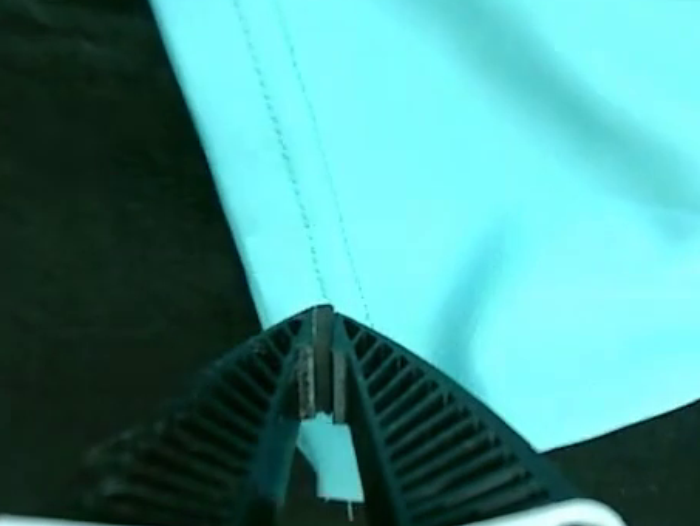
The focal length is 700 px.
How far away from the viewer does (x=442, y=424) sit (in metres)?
0.101

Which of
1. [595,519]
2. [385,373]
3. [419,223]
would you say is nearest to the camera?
[595,519]

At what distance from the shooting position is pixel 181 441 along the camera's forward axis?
0.313 feet

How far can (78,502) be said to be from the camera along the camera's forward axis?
0.282 ft

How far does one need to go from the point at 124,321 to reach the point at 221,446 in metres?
0.092

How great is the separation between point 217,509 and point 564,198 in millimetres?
115

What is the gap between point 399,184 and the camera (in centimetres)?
16.1

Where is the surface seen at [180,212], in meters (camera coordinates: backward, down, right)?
(-0.168, -0.012, -0.040)

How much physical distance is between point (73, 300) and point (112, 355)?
0.055 ft

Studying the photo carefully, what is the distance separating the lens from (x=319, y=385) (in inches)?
4.95

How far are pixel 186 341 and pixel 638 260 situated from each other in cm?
11.4

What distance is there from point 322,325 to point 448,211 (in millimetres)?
49

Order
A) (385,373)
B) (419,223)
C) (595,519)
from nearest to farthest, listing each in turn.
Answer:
1. (595,519)
2. (385,373)
3. (419,223)

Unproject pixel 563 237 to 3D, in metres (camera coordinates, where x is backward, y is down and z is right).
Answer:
(-0.169, -0.006, 0.052)

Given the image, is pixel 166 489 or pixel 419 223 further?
pixel 419 223

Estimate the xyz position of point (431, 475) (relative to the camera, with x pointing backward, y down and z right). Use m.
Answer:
(-0.092, 0.027, 0.011)

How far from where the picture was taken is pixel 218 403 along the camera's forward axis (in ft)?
0.342

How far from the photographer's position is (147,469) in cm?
9.1

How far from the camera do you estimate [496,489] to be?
0.291 ft

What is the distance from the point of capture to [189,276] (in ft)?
0.570

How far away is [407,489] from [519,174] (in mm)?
96

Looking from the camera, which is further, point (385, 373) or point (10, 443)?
point (10, 443)

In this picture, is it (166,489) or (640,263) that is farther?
(640,263)
